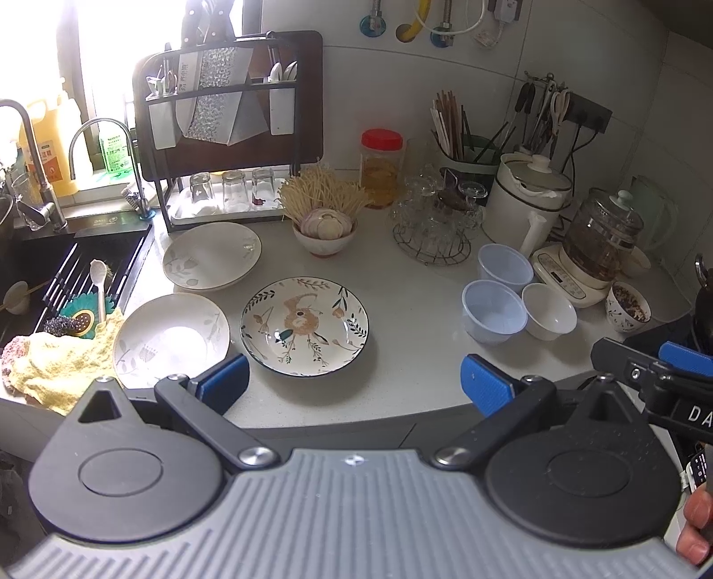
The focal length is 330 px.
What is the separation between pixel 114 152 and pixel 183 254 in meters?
0.416

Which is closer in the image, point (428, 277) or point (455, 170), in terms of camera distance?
point (428, 277)

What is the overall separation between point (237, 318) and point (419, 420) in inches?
12.40

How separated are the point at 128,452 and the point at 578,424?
10.2cm

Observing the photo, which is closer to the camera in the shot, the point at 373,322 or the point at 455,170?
the point at 373,322

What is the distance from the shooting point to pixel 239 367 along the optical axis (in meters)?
0.127

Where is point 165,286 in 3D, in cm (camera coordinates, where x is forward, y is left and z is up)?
(53.4, 33.9, -1.2)

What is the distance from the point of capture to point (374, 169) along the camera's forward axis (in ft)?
2.383

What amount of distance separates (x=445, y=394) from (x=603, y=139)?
1.004 meters

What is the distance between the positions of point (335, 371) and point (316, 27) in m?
0.658

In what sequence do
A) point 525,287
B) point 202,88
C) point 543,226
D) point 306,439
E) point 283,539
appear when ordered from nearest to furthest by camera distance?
point 283,539 < point 306,439 < point 202,88 < point 525,287 < point 543,226

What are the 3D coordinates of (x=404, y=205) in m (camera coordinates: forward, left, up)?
(0.621, -0.093, 0.141)

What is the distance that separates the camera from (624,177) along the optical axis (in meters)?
0.919

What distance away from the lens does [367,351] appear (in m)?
0.488

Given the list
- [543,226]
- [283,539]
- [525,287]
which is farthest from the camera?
[543,226]

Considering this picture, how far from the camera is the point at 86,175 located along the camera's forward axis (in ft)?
2.289

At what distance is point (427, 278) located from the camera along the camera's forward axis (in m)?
0.619

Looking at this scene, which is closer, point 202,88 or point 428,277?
point 202,88

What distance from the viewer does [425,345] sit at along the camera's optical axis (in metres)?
0.505

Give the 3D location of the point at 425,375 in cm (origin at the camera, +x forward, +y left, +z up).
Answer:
(46.6, -10.1, -13.8)

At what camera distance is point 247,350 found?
16.89 inches

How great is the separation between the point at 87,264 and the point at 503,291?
36.72 inches

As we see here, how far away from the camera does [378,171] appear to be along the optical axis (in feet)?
2.390
